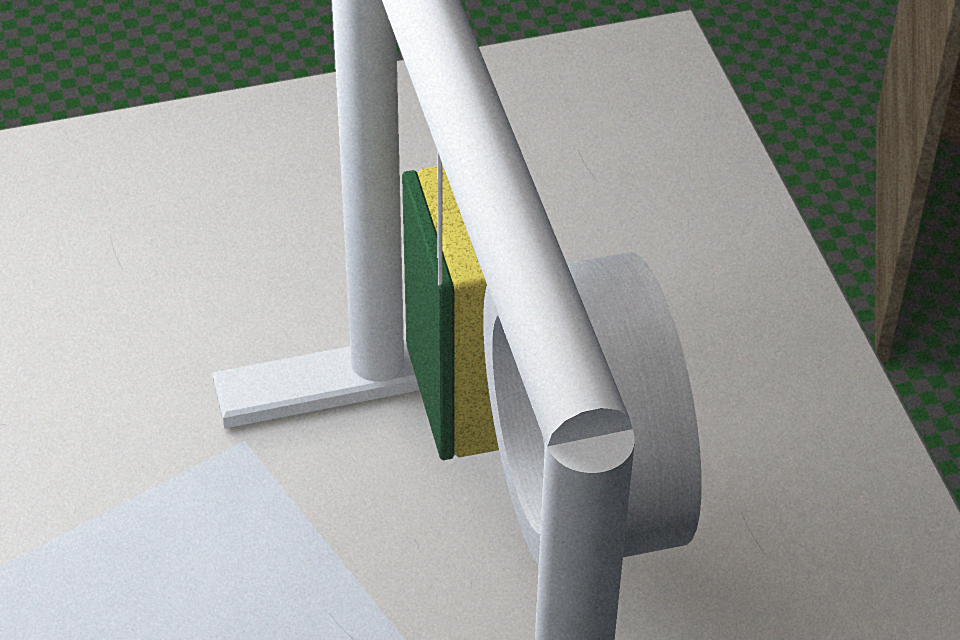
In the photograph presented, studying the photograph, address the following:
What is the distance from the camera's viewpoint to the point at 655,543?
713 mm

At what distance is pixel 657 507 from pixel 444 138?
0.457 feet

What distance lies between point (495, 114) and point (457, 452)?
0.24 m

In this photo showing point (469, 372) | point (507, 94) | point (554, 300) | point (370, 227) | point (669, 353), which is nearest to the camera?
point (554, 300)

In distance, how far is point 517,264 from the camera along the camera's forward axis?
0.66 meters

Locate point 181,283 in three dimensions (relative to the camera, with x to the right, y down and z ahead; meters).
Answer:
(-0.154, -0.019, 1.104)

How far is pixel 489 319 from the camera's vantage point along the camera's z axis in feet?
2.46

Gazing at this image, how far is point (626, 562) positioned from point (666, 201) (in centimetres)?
24.0

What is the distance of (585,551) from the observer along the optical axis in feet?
2.12

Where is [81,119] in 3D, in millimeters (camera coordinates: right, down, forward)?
(-221, -111, 1188)

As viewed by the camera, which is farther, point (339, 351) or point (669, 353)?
point (339, 351)

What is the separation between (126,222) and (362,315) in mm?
187

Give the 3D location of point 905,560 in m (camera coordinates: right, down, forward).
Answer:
(0.197, 0.111, 0.991)

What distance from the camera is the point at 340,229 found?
1132mm

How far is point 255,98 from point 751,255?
0.29 metres

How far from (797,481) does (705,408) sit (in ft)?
0.20

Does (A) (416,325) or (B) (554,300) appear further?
(A) (416,325)

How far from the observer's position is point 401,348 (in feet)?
3.41

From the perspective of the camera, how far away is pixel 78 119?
1.19 metres

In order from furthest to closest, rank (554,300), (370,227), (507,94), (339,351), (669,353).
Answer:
(507,94), (339,351), (370,227), (669,353), (554,300)

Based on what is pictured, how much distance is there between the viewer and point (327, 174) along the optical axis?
1.16 meters

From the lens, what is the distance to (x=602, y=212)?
1143mm

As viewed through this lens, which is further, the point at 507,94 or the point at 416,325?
the point at 507,94
